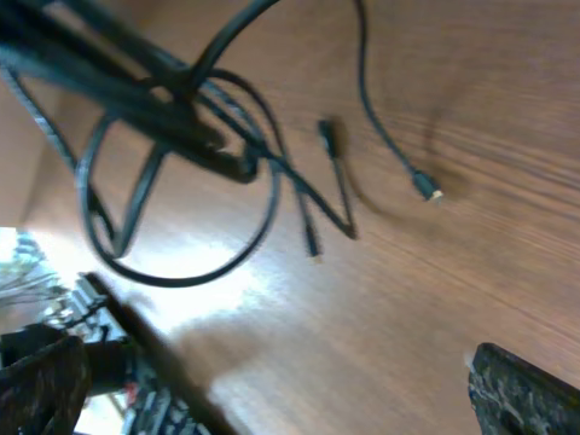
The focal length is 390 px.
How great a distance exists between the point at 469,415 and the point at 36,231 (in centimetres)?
83.3

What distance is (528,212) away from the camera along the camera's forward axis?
272mm

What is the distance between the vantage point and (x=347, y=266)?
35.1 cm

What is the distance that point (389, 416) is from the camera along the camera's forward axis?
1.017ft

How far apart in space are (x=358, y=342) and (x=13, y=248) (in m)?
2.573

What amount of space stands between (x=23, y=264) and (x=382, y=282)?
2.603 m

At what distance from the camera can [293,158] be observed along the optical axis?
1.329 ft

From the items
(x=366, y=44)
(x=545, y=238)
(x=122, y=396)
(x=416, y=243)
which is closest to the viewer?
(x=545, y=238)

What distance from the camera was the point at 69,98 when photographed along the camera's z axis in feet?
2.575

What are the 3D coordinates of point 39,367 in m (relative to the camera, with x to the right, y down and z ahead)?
(-0.049, 0.029, 0.075)

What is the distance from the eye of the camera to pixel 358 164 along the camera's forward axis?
35.8 centimetres

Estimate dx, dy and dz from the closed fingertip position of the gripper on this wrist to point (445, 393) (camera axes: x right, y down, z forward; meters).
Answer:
(0.116, 0.094, 0.193)

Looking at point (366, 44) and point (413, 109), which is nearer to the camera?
point (413, 109)

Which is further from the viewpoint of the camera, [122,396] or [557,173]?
[122,396]

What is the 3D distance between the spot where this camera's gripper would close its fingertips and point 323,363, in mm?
277

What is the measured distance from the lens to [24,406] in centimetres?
7.1

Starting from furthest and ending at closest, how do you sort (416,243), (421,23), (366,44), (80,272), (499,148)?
(80,272), (366,44), (421,23), (416,243), (499,148)

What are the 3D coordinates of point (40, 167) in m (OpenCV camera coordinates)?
(-0.537, -0.108, 0.829)

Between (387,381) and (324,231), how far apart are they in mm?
138

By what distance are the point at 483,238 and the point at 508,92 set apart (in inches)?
4.32

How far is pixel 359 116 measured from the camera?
1.196 feet

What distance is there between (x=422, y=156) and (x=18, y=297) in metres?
2.553

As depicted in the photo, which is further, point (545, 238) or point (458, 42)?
point (458, 42)

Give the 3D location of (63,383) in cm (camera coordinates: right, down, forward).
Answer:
(-4.9, 3.6, 8.3)

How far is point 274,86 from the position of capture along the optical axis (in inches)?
17.16

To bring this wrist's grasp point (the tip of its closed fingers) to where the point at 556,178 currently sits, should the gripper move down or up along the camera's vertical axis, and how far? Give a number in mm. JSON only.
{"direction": "up", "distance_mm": 61}

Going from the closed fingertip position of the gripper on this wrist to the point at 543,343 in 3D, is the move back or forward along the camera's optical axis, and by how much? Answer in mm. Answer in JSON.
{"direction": "forward", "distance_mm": 162}
